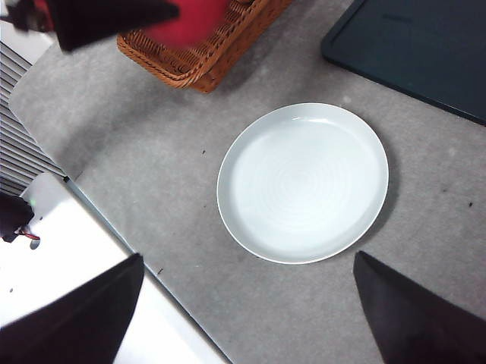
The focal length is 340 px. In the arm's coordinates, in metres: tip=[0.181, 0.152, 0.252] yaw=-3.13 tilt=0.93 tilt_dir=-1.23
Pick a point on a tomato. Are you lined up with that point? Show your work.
Tomato: at (190, 18)
Going straight down, the gripper lands at: (348, 325)
Offset right in the image ≈ -0.064 m
Offset up in the image ≈ 0.203 m
Image right, in the arm's axes = (cos(yaw), sin(yaw)) = (cos(-3.13), sin(-3.13)) = (-1.000, -0.012)
Image up, in the arm's axes = (-sin(yaw), cos(yaw)) = (0.012, -1.000)
Move = offset right × image right + offset up × image up = -0.064 × (-1.000, -0.012) + 0.203 × (0.012, -1.000) = (0.066, -0.202) m
New position = tip + move = (0.181, 0.152) + (0.066, -0.202) = (0.247, -0.050) m
Length of the move = √(0.066² + (-0.202)²) = 0.213 m
Lined up (within 0.02 m)? 0.213 ≥ 0.02, so no
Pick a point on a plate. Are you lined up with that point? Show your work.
Plate: at (304, 182)
Going straight down, the gripper lands at: (348, 325)
Offset right in the image ≈ -0.027 m
Offset up in the image ≈ 0.145 m
Image right, in the arm's axes = (cos(yaw), sin(yaw)) = (cos(-3.13), sin(-3.13)) = (-1.000, -0.012)
Image up, in the arm's axes = (-sin(yaw), cos(yaw)) = (0.012, -1.000)
Move = offset right × image right + offset up × image up = -0.027 × (-1.000, -0.012) + 0.145 × (0.012, -1.000) = (0.029, -0.145) m
New position = tip + move = (0.181, 0.152) + (0.029, -0.145) = (0.210, 0.007) m
Length of the move = √(0.029² + (-0.145)²) = 0.148 m
Lined up (within 0.02 m)? 0.148 ≥ 0.02, so no
